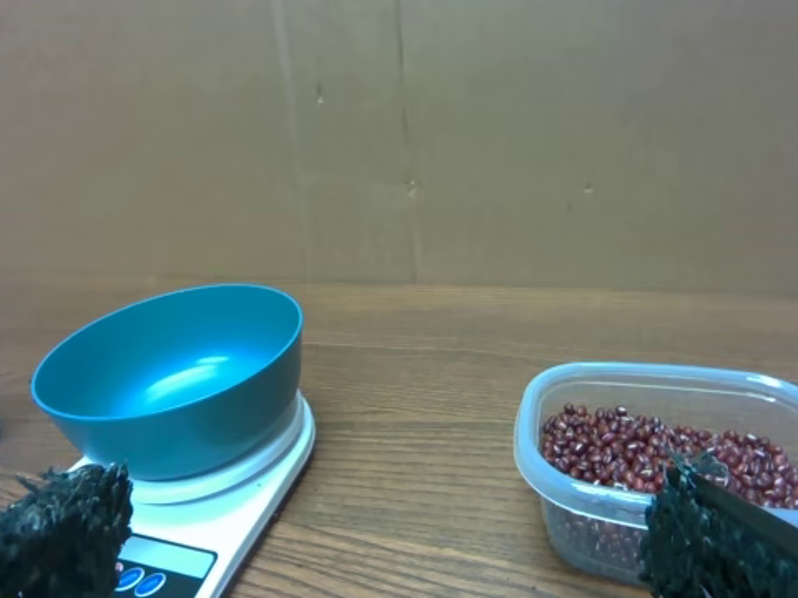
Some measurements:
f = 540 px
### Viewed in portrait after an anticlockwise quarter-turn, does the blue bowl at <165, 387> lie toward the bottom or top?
Bottom

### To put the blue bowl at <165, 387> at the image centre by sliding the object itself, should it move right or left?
Right

